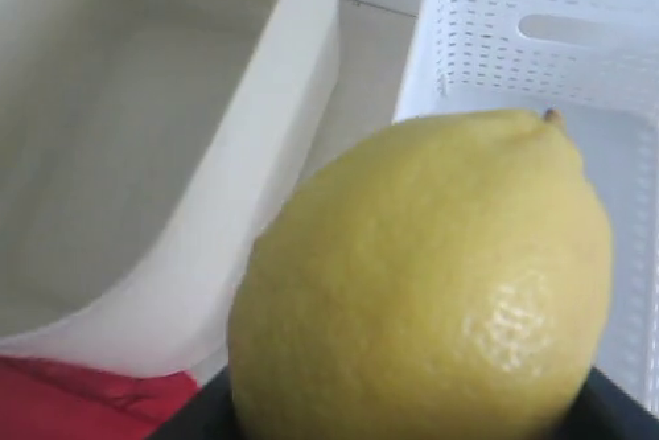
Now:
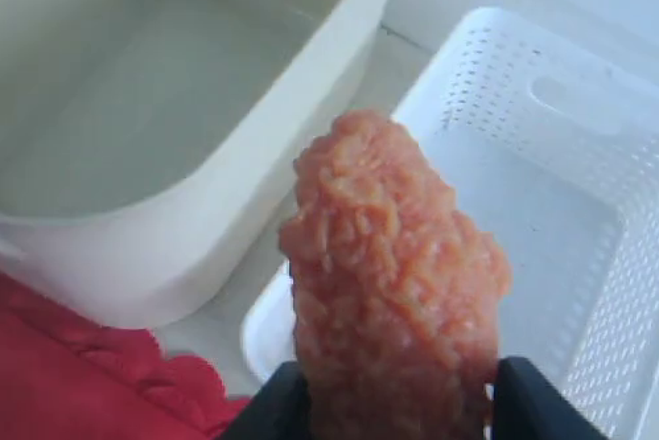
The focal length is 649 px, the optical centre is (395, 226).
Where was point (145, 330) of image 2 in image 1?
[182, 372]
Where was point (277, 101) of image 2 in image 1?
[239, 137]
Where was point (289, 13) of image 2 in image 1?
[257, 9]
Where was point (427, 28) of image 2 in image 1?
out of view
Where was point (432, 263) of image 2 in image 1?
moved
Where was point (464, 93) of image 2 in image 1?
[451, 55]
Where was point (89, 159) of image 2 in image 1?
[95, 210]
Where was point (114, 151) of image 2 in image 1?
[117, 196]
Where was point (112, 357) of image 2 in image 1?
[160, 402]
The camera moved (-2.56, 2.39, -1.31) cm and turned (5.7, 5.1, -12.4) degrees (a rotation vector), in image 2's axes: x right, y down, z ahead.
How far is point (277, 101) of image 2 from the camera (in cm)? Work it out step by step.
Match in image 1: (239, 137)
Lens distortion: small
With the camera's turn undone = (239, 137) rotated by (-5.7, -5.1, 12.4) degrees = (195, 162)
Disparity in x = 195 - 277 = -82 px
Pixels from centre = 195 - 395 = -200 px
Depth = (focal length × move right - pixels from centre × move ahead) / disparity = (649 × (-2.56) - (-200) × (-1.31)) / (-82) = (-1661.44 - 262) / (-82) = -1923.44 / (-82) = 23.5 cm
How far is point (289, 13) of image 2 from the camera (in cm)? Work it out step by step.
Match in image 1: (257, 9)
Lens distortion: small
With the camera's turn undone = (257, 9) rotated by (-5.7, -5.1, 12.4) degrees = (244, 45)
Disparity in x = 244 - 289 = -45 px
Pixels from centre = 244 - 395 = -151 px
Depth = (focal length × move right - pixels from centre × move ahead) / disparity = (649 × (-2.56) - (-151) × (-1.31)) / (-45) = (-1661.44 - 197.81) / (-45) = -1859.25 / (-45) = 41.3 cm
